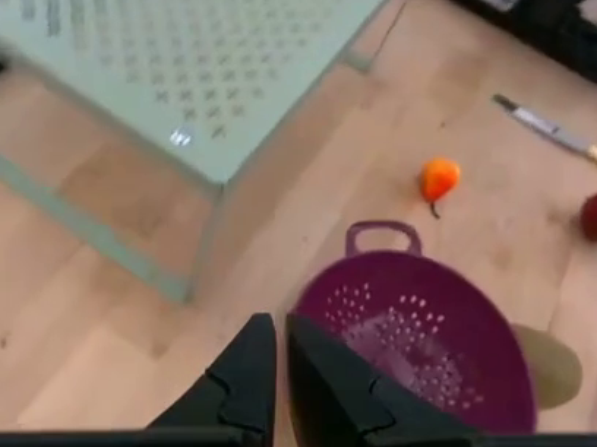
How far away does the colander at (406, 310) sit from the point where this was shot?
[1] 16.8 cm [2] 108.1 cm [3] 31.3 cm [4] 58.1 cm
[3] 31.3 cm
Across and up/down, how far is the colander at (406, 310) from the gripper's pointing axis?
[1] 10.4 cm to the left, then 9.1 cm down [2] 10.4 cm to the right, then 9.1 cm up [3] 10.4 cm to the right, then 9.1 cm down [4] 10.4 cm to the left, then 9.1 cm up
[3] 10.4 cm to the right, then 9.1 cm down
